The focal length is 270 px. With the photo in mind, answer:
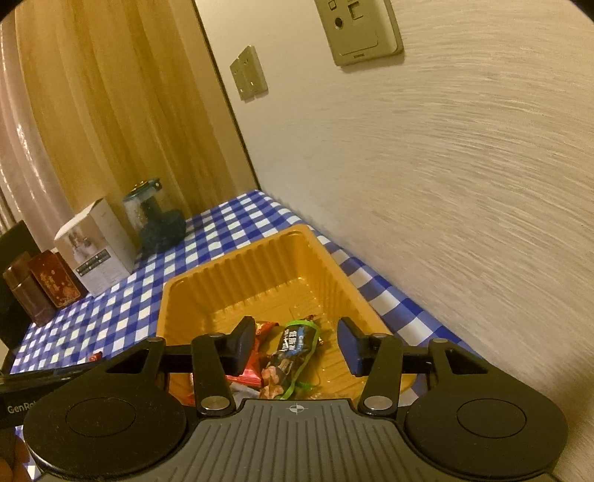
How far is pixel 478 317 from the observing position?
201 millimetres

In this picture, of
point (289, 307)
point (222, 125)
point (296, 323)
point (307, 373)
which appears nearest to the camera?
point (307, 373)

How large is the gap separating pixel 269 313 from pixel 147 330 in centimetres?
21.8

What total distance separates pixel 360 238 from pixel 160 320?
10.70 inches

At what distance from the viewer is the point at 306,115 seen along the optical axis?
0.325 metres

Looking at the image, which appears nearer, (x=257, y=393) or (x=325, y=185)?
(x=257, y=393)

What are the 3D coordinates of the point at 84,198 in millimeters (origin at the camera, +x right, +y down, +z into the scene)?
(-566, -156, 572)

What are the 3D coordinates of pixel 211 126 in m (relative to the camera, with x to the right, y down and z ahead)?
(-0.221, -0.340, 0.650)

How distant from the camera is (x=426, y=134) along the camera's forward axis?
0.172m

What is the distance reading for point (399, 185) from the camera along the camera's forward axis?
0.233 m

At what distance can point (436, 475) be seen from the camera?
33 mm

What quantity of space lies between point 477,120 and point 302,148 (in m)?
0.289

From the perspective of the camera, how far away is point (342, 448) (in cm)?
4.4

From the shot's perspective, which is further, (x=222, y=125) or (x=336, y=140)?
(x=222, y=125)

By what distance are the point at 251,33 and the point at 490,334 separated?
0.496 meters

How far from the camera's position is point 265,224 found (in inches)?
22.16

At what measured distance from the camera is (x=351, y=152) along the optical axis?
28.0 centimetres

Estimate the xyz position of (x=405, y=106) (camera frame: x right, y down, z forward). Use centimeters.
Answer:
(8.2, -11.3, 17.6)

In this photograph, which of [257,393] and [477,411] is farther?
[257,393]

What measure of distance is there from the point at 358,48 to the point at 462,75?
93 mm

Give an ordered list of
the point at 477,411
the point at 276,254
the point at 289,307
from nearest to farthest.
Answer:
the point at 477,411 → the point at 289,307 → the point at 276,254

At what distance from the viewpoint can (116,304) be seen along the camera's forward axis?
49.7 cm

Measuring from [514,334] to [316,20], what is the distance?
0.329m
